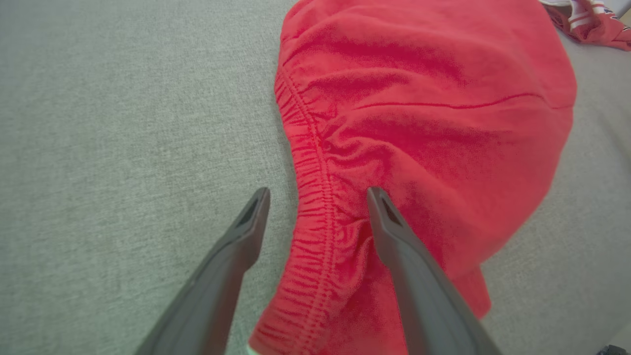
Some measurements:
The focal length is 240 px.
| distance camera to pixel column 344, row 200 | 0.123 m |
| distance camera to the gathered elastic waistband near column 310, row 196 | 0.126 m |
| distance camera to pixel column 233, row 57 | 0.170 m |
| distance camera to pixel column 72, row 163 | 0.118 m |
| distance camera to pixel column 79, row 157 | 0.120 m |
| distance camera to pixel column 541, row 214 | 0.154 m |
